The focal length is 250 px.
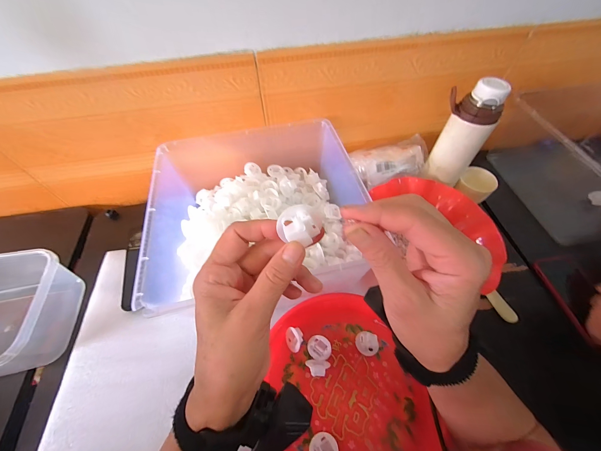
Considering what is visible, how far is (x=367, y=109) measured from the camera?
1.622 ft

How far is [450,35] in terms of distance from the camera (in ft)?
1.305

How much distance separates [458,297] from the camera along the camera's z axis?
0.492 feet

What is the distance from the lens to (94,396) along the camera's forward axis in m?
0.351

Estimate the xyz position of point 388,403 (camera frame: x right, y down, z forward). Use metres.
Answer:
(0.115, 0.232, 0.330)

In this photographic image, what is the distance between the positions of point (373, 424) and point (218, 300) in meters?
0.288

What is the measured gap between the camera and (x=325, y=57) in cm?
39.7

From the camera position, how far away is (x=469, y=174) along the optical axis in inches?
21.46

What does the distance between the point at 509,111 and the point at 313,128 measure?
0.409 meters

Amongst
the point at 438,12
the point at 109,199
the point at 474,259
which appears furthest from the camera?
the point at 438,12

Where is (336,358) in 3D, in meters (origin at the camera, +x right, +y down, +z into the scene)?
(0.052, 0.190, 0.361)

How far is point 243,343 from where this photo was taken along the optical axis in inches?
6.28

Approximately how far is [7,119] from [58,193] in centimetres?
17.1

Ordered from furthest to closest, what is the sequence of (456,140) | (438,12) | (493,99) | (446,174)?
(438,12) → (446,174) → (456,140) → (493,99)

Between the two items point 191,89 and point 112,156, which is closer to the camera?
point 191,89

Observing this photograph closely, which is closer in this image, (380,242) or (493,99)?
(380,242)

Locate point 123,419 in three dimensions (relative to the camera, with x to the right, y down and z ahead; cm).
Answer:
(-23.7, 25.8, 33.8)

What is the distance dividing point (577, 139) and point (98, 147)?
1091 millimetres

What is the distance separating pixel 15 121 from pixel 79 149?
83 millimetres

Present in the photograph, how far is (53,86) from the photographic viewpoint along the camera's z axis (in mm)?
367

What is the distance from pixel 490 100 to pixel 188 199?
0.523 meters

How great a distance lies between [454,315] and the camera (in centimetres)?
15.1

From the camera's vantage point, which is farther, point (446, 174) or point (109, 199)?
point (109, 199)
